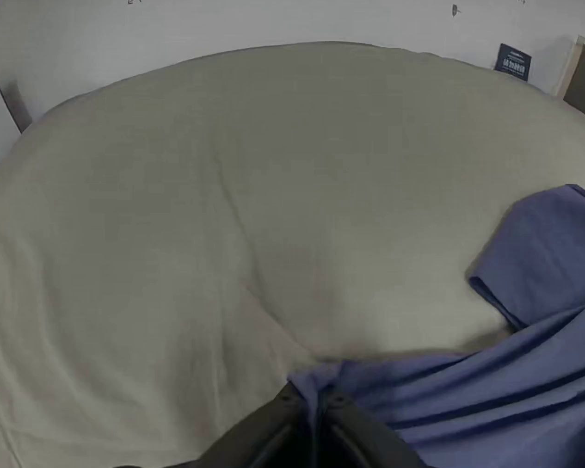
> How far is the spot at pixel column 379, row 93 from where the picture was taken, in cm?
34.2 centimetres
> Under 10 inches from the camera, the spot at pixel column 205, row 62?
no
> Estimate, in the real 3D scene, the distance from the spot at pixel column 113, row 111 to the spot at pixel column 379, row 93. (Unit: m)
0.479 metres
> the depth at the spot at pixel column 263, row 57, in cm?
51.5 centimetres
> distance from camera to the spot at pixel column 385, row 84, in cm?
36.7 centimetres
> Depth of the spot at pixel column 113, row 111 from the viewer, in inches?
16.1 inches
